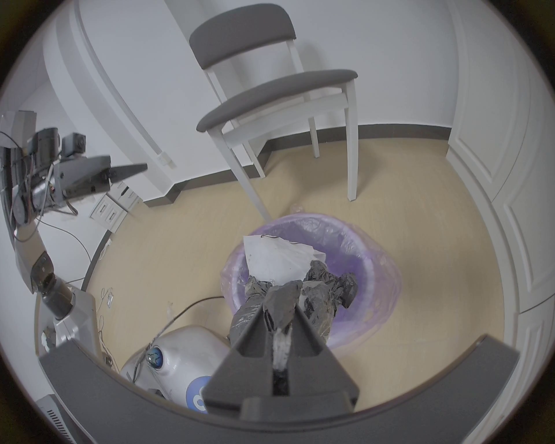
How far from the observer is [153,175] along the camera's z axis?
0.91 meters

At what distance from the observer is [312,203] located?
606 mm

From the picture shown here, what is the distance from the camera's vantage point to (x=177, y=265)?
663 millimetres

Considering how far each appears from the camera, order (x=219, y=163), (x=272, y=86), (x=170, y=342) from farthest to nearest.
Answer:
1. (x=219, y=163)
2. (x=272, y=86)
3. (x=170, y=342)

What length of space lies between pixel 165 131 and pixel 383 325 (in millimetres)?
1303

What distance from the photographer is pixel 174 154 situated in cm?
82.0

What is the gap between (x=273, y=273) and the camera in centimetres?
11.8

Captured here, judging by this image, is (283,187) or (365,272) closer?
(365,272)

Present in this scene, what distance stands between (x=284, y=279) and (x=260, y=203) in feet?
1.29

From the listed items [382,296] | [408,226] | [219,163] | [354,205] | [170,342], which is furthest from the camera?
[219,163]

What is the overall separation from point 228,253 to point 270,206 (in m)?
0.28

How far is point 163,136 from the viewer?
2.323ft

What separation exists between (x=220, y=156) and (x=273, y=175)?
1.052 feet

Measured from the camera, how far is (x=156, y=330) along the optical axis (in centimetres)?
47.7

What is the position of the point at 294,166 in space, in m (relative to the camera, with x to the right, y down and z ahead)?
(0.093, -0.307, 0.797)

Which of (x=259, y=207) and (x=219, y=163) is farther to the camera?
(x=219, y=163)

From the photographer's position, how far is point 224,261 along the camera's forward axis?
0.59 metres

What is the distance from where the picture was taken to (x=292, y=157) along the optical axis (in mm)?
860

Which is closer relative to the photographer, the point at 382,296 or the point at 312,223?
the point at 382,296

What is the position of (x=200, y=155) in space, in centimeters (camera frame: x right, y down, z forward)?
(-46.5, -40.3, 79.8)

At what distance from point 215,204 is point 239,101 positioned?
66.9cm

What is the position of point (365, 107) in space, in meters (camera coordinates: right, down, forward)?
(0.478, -0.622, 0.613)

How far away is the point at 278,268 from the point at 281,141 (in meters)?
0.97
